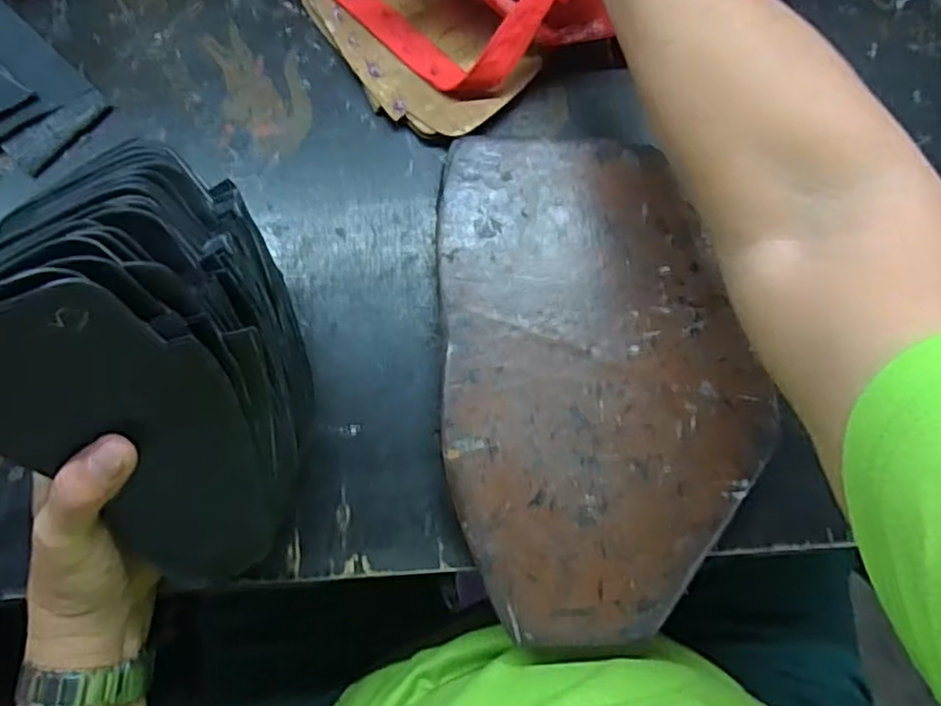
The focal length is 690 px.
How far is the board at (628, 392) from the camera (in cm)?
38.1
